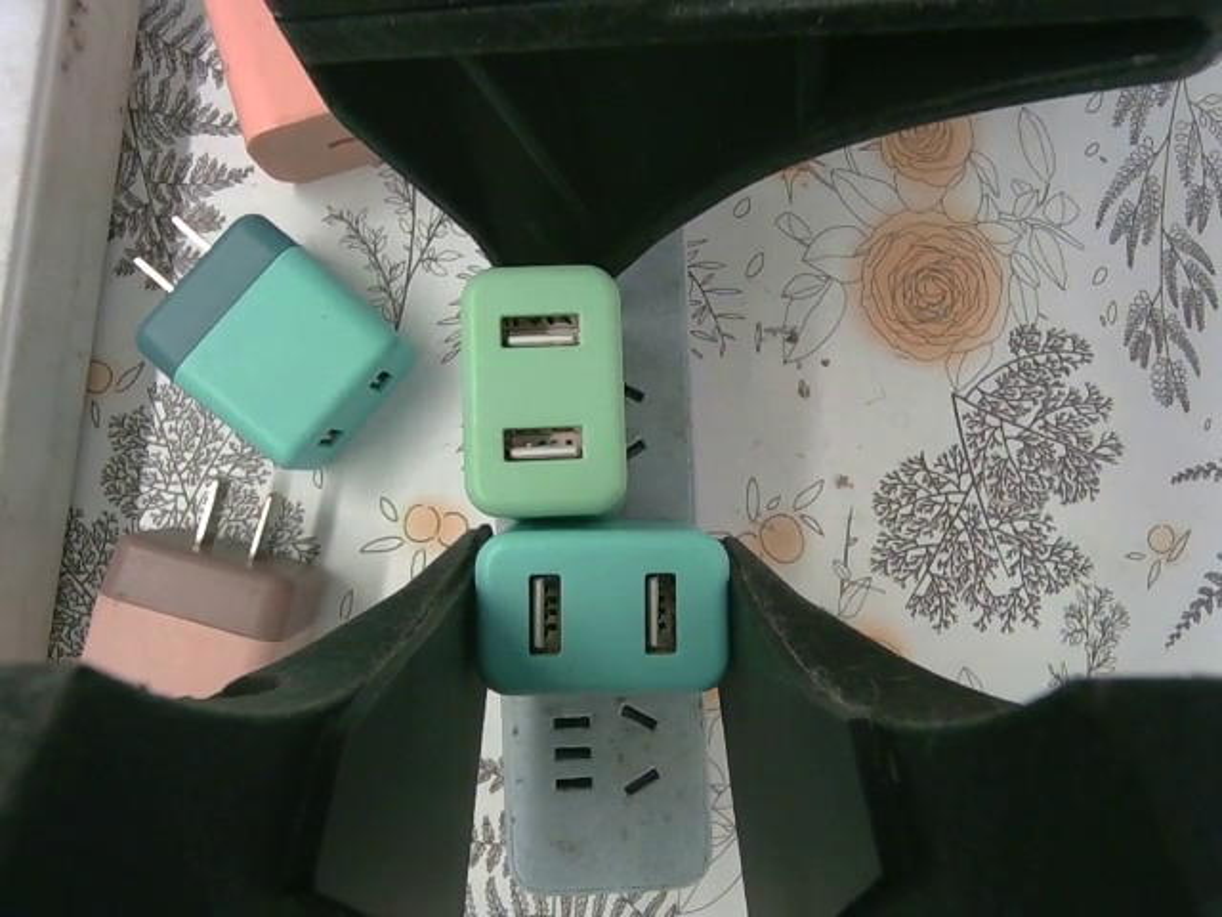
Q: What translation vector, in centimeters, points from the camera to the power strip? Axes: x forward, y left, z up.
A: (16.2, 0.7, -8.1)
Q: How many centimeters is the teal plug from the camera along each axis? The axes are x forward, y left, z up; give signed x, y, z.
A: (12.0, 0.2, -2.4)
